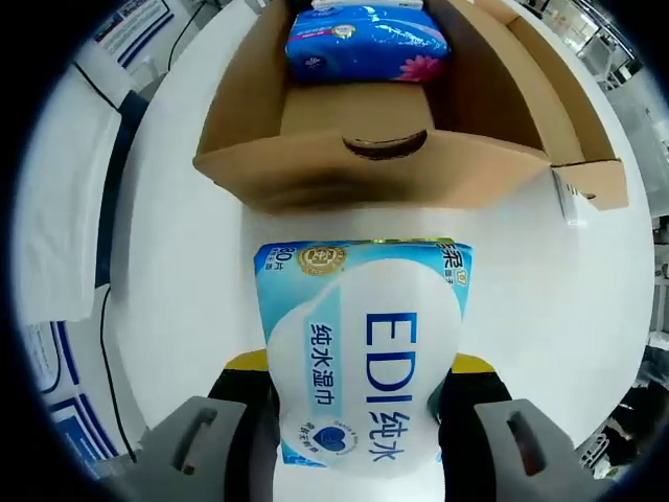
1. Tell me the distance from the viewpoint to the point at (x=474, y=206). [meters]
0.142m
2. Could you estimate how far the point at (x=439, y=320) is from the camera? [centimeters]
6.5cm
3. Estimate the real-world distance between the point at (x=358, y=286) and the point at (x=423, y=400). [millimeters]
50mm
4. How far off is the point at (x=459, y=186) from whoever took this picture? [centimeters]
10.6cm
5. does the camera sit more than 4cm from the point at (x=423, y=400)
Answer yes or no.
Yes
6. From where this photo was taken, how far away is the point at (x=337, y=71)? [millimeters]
140mm
